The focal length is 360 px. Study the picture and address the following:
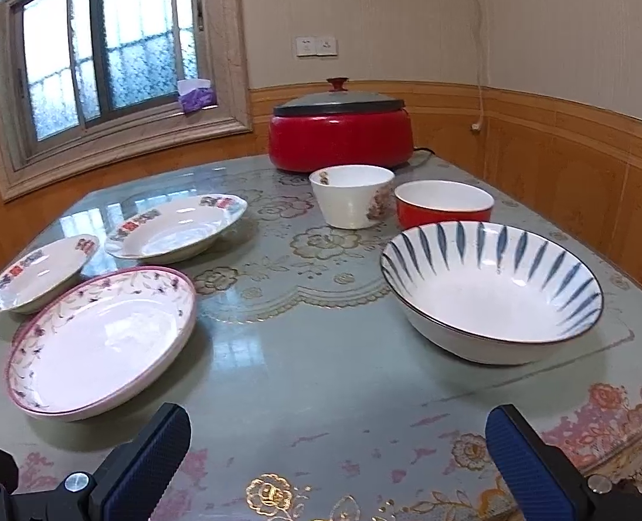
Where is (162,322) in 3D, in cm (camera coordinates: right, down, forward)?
(-14.4, 5.3, 29.9)

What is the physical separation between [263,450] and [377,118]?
24.88 inches

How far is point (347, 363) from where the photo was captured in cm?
25.6

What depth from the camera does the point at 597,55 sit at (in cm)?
83.1

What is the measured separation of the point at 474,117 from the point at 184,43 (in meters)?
1.472

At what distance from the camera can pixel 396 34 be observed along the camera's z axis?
1412 mm

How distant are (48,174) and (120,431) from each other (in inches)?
70.82

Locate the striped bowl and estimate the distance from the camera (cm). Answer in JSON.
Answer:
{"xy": [492, 292], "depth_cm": 30.1}

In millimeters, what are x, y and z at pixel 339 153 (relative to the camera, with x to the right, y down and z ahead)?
(35, -210, 680)

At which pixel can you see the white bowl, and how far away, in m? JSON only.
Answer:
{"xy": [352, 195], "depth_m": 0.436}

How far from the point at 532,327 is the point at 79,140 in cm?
192.0

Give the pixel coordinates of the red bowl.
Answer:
(442,203)

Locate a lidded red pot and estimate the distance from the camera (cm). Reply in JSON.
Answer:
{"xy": [339, 133], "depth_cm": 66.5}

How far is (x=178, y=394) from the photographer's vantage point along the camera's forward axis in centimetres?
23.4

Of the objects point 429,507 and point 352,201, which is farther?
point 352,201

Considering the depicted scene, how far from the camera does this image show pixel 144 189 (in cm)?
82.0

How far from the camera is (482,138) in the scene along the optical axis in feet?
5.589

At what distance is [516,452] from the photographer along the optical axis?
7.6cm

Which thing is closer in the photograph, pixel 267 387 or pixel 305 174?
pixel 267 387

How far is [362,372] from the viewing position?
0.247m

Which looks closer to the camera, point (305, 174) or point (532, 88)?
point (305, 174)
